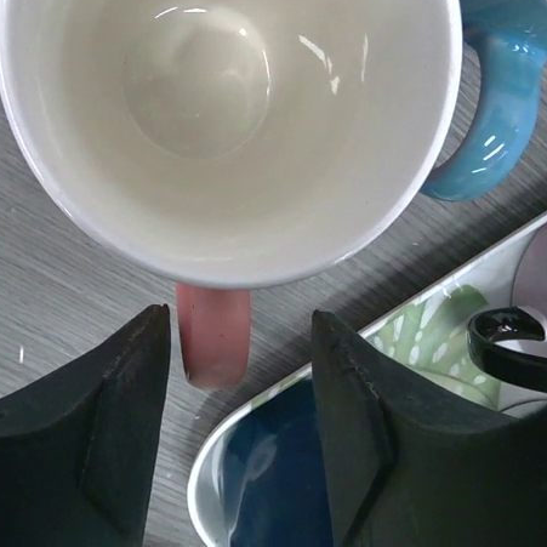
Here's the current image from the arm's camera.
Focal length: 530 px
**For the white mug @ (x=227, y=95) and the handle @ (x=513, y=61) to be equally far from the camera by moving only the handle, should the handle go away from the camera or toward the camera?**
away from the camera

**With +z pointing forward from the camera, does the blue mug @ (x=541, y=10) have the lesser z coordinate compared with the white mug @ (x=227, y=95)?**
yes

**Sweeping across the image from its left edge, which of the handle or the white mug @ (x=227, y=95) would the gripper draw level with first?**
the white mug

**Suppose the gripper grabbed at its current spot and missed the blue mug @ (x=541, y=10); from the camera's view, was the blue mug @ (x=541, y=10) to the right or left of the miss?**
right

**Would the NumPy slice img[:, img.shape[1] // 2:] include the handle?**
yes

